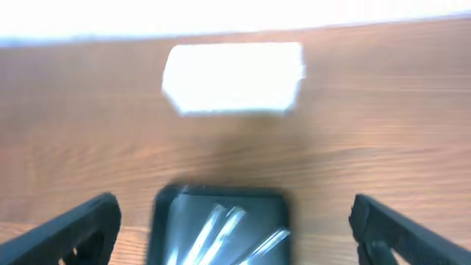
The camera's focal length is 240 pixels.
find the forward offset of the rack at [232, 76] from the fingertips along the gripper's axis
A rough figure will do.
Approx. 26 cm
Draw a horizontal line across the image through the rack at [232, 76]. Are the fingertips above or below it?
Below
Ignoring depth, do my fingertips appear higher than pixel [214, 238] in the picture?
Yes
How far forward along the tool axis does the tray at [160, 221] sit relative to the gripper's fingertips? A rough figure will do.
Approx. 15 cm
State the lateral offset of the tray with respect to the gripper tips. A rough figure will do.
Left 12 cm
